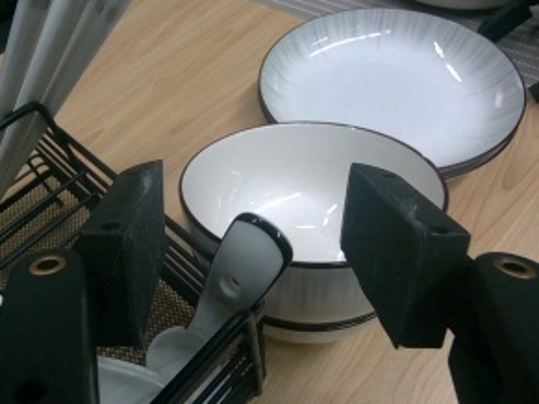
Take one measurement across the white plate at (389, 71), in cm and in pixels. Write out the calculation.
Actual span: about 17.7 cm
Edge pixels: (276, 44), (517, 120)
Apparent span = sqrt((517 - 276)^2 + (120 - 44)^2) = 253 px
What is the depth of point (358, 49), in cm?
34.6
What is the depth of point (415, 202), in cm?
8.2
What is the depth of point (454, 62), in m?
0.316
